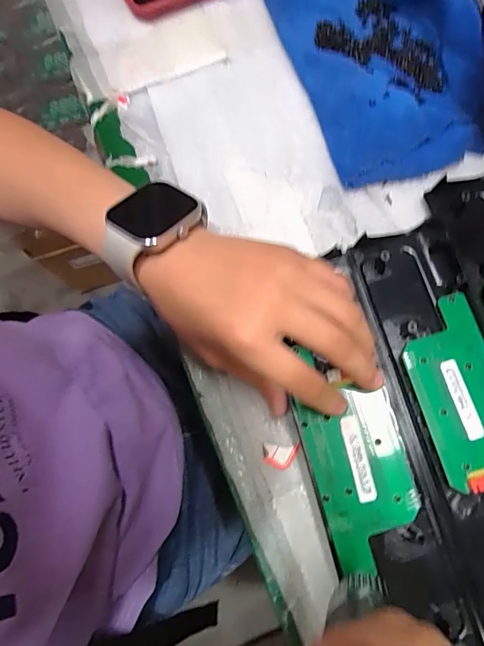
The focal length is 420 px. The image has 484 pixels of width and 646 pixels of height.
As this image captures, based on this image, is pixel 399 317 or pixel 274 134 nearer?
pixel 399 317

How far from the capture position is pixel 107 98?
0.34 metres

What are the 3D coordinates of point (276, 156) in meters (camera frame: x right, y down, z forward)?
(0.029, -0.121, 0.306)

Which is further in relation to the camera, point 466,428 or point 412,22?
point 412,22

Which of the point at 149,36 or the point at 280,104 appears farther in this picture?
the point at 149,36

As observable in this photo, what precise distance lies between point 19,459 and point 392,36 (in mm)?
410

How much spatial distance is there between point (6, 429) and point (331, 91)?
0.33 meters

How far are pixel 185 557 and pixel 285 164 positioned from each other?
1.171ft

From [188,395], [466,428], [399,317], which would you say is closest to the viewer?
[466,428]

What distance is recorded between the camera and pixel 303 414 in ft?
0.82

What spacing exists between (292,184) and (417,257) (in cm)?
10.4

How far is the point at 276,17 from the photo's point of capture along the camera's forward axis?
34.4 cm

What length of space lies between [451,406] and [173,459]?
24.8cm

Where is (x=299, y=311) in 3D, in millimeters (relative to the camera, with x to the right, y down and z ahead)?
(32, -6, 213)

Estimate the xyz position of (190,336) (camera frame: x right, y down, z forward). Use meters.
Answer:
(-0.026, 0.008, 0.239)

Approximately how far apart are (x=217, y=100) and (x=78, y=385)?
243 millimetres

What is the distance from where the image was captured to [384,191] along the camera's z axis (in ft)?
0.97

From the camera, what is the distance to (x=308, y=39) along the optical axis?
33.3 centimetres

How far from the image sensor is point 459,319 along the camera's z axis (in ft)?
0.84

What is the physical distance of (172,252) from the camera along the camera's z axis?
0.784ft

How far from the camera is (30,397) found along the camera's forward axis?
0.30 meters

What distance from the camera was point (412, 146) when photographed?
296mm

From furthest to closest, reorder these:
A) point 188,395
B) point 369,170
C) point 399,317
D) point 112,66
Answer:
point 188,395 > point 112,66 > point 369,170 > point 399,317
